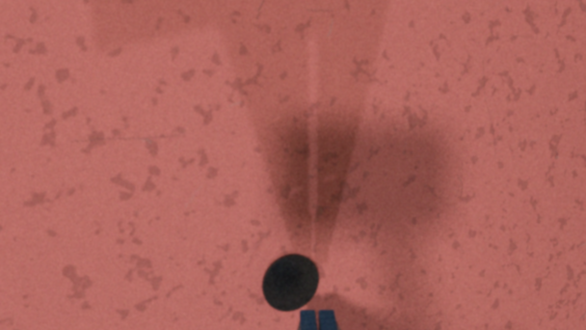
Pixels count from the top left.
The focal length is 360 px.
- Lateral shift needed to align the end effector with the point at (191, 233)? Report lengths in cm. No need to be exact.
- 5 cm left
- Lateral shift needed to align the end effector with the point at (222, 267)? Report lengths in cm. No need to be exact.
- 4 cm left
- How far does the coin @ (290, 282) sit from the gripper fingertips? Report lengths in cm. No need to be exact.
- ~2 cm
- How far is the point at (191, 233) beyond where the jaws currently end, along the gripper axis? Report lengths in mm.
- ~5 mm
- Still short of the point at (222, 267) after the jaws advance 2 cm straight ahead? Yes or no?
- No
